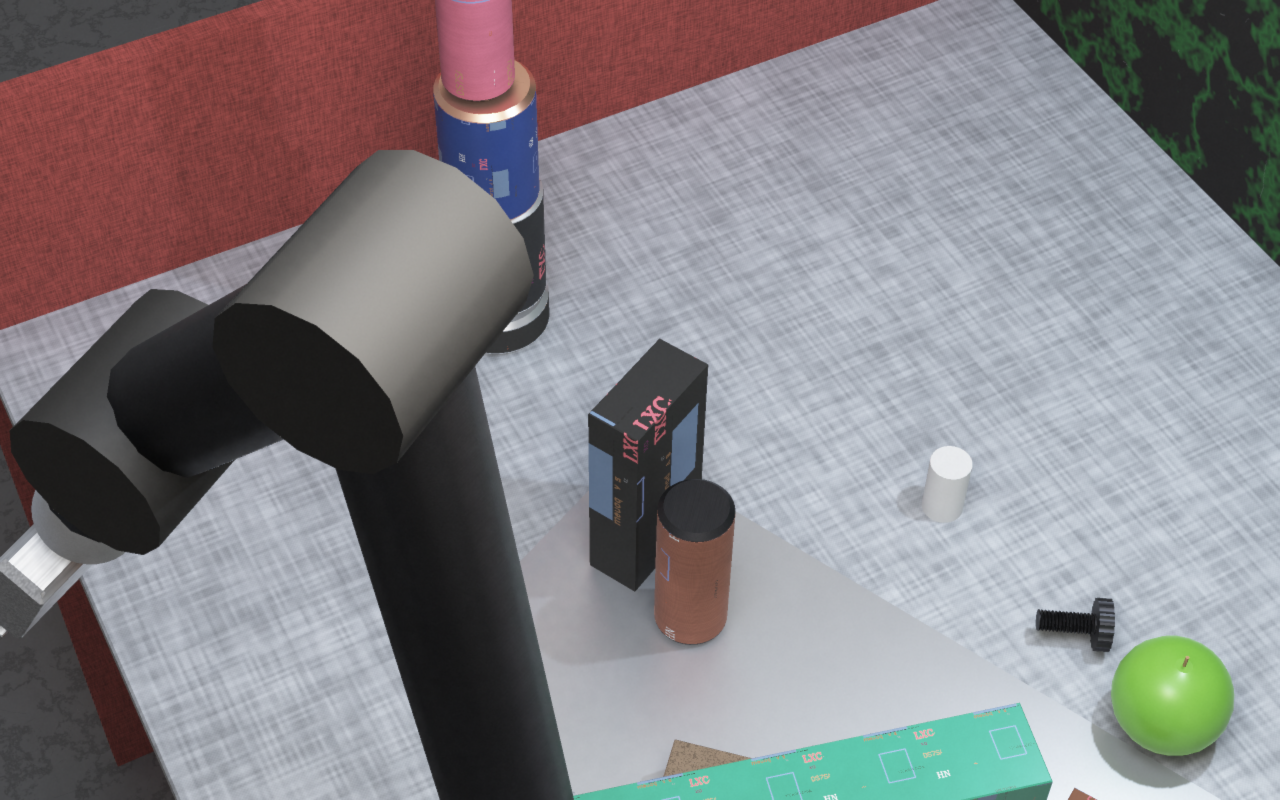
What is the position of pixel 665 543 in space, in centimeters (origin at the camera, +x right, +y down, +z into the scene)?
(1.7, 9.7, 139.4)

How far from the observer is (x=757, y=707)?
1.444m

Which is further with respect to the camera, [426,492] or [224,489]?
[224,489]

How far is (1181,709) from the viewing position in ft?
4.497

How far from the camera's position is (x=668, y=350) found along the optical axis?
4.662ft

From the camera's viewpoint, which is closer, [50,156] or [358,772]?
[358,772]

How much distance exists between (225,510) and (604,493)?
1.012ft

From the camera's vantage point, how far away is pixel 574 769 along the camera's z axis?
4.629 feet

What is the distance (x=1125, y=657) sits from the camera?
4.633 feet

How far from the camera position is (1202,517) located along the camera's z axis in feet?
5.107

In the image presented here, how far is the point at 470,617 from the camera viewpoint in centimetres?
78.4

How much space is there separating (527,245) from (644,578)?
0.274 metres

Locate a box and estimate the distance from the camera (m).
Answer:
(642, 456), 1.390 m

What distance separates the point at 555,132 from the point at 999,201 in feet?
1.289

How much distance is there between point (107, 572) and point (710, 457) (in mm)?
460

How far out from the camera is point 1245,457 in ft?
5.231

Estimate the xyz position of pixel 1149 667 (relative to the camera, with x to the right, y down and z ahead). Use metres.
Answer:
(0.344, 0.181, 1.386)

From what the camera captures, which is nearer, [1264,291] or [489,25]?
[489,25]
